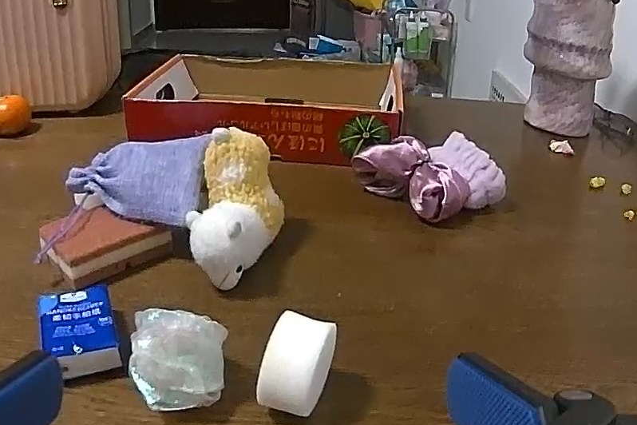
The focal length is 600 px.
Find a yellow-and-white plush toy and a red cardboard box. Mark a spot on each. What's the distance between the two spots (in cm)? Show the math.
Yellow-and-white plush toy: at (239, 222), depth ≈ 45.4 cm
Red cardboard box: at (315, 111), depth ≈ 65.8 cm
Difference in the image plane ≈ 14.5 cm
Depth difference = 65.8 - 45.4 = 20.4 cm
Straight-line distance = √(difference in the image plane² + depth difference²) = √(14.5² + 20.4²) = 25.0 cm
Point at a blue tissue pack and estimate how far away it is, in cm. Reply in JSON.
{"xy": [76, 323], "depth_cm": 39.7}
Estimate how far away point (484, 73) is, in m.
1.86
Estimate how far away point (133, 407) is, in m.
0.36
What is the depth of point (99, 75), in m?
0.85
